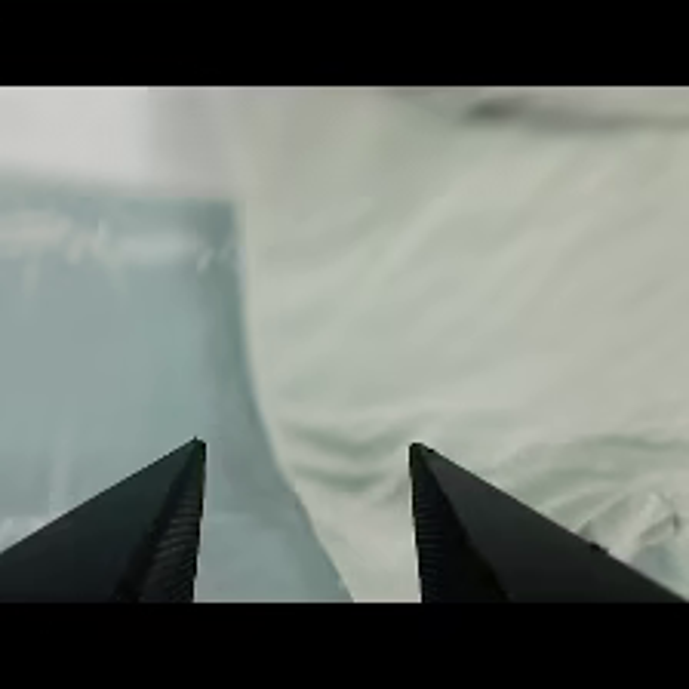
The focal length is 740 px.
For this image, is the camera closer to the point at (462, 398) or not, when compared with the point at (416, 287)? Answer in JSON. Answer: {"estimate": false}
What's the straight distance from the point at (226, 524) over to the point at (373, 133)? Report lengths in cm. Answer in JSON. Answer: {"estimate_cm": 15.9}
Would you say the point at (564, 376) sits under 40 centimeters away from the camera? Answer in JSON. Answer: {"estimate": true}
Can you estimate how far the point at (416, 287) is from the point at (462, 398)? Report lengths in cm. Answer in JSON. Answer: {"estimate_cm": 5.9}
